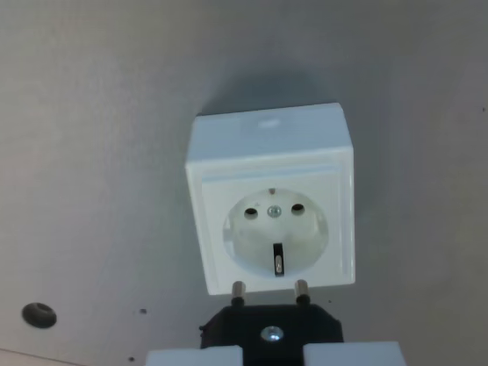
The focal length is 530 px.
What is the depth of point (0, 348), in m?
0.296
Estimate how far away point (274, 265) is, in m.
0.215
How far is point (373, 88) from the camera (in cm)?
22.3
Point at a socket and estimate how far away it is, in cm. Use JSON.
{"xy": [270, 171], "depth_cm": 18.8}
